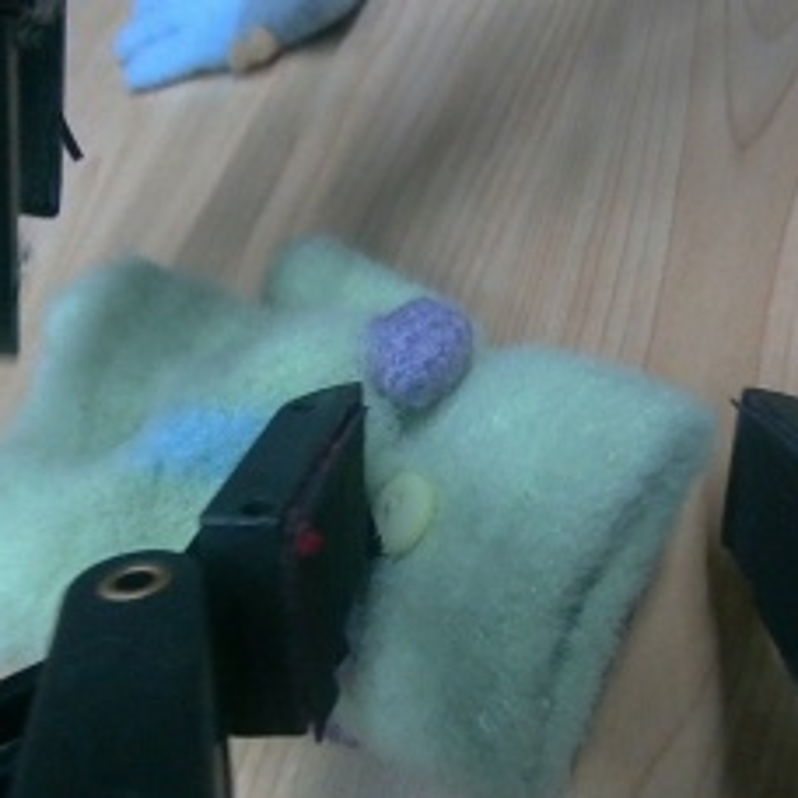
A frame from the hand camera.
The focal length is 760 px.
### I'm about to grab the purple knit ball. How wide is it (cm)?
About 1.3 cm

